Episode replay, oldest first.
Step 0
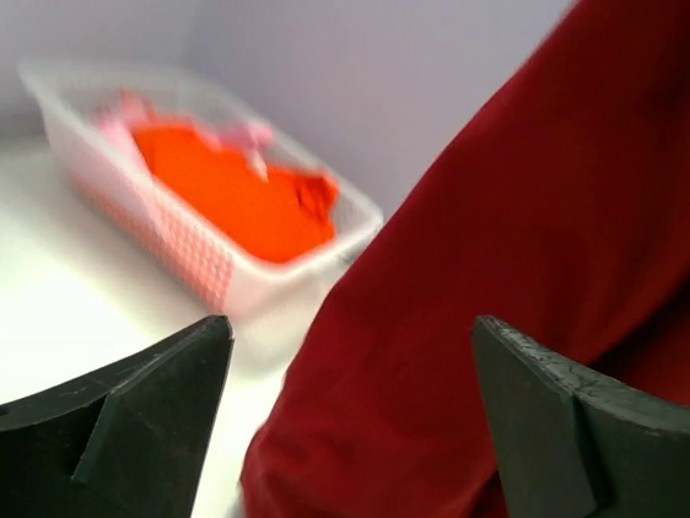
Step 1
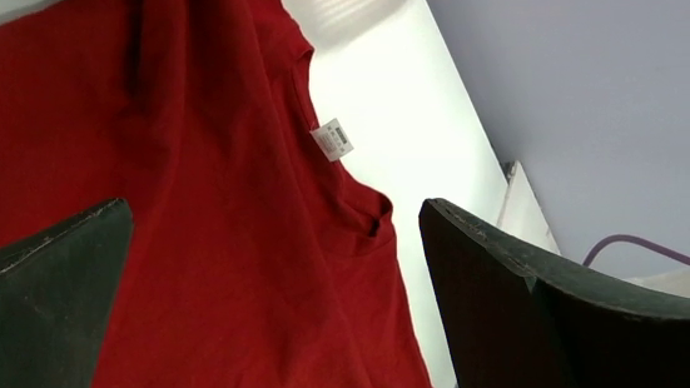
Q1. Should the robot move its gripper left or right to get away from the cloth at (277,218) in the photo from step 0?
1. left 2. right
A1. 2.

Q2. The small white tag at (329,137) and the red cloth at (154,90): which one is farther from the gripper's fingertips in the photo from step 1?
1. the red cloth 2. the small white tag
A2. 2.

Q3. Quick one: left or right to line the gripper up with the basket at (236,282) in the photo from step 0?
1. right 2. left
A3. 2.

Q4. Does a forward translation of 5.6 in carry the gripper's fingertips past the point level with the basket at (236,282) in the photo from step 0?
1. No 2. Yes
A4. 1.

